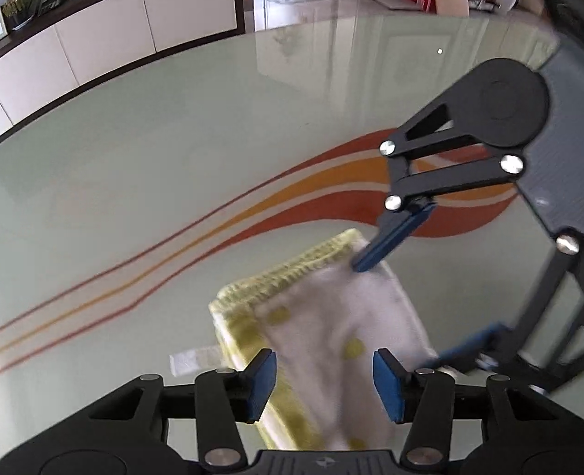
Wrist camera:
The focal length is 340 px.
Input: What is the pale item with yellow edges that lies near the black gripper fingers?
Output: It appears to be a folded piece of cloth.
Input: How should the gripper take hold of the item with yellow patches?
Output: Pinch it gently by an edge.
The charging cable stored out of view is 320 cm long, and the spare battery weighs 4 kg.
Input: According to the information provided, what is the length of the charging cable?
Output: 320 cm.
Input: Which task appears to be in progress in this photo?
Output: Folding or picking up a cloth.
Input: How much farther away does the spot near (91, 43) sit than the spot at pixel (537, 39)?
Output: approx. 0.469 metres
